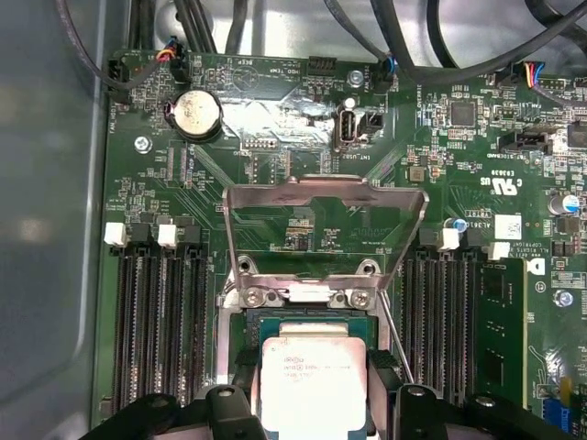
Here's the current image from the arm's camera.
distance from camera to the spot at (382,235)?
16.6 cm
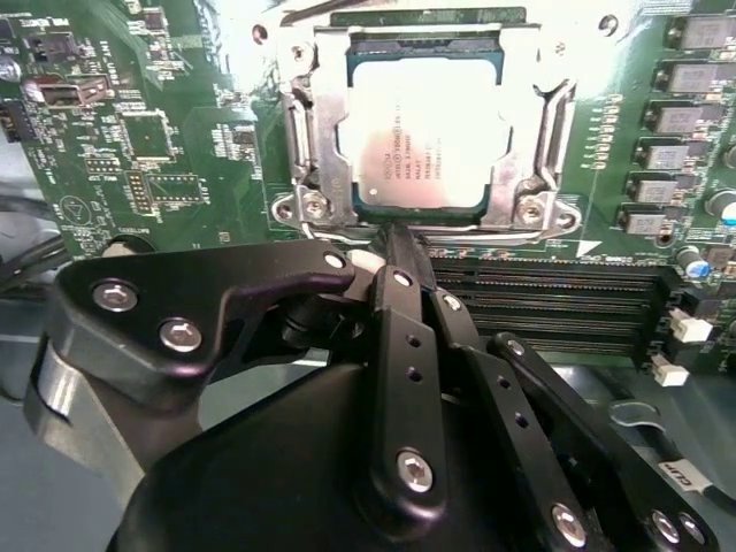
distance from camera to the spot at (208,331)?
7.3 cm
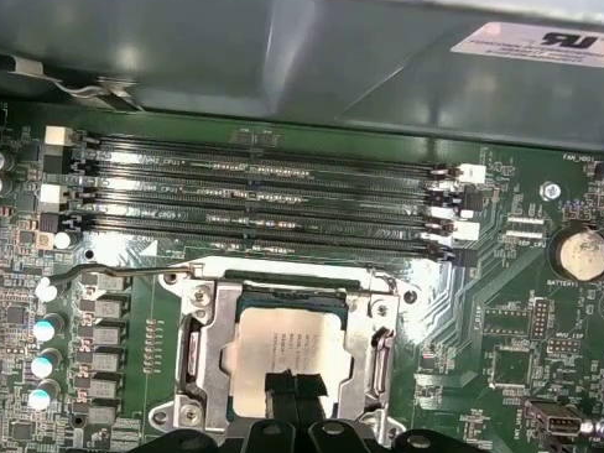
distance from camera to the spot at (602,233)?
20.1 cm
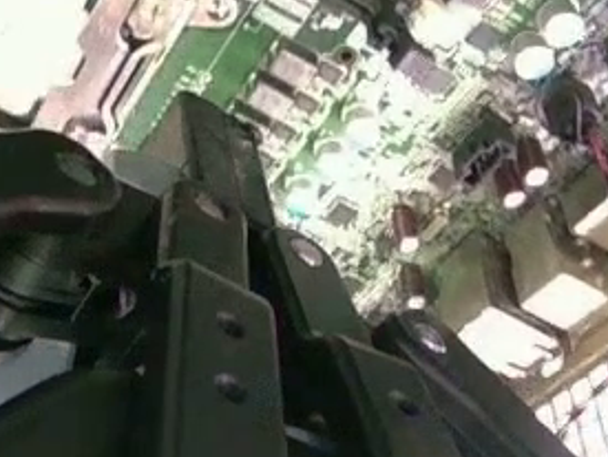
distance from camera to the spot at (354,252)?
25.5 cm
